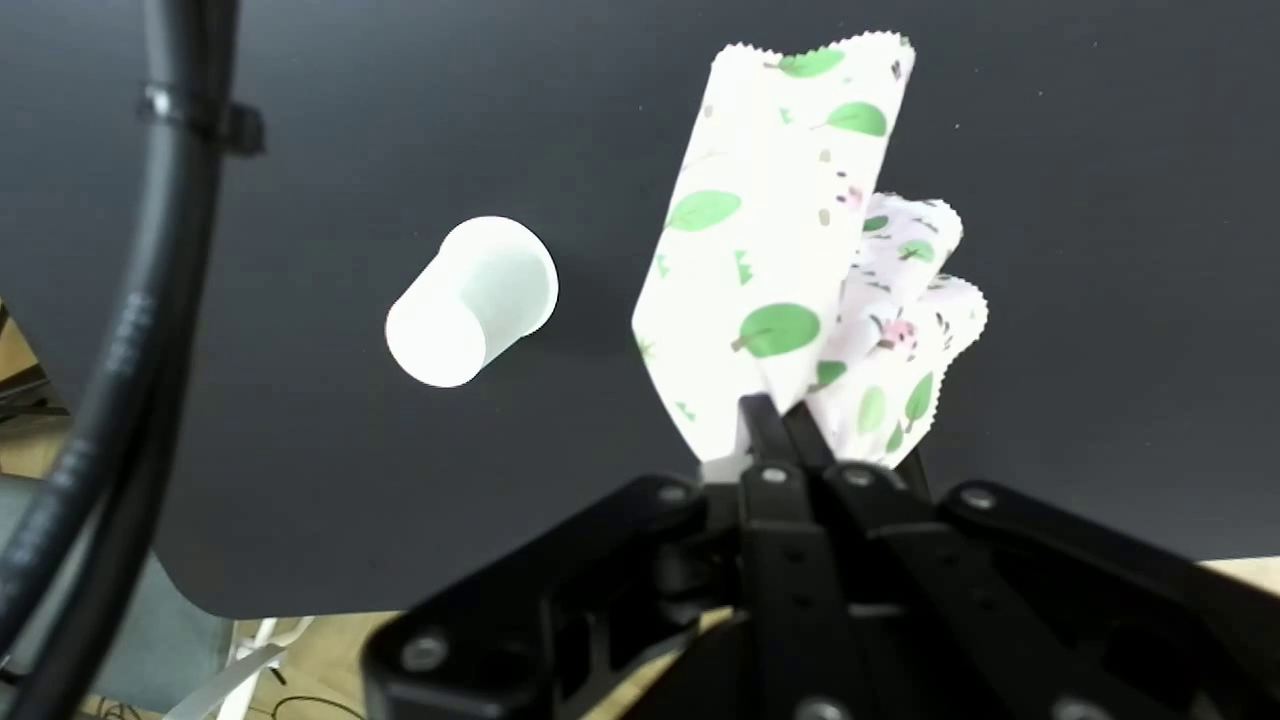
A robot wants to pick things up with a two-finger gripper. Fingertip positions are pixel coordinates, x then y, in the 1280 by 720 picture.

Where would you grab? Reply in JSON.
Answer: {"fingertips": [[401, 271], [508, 368]]}

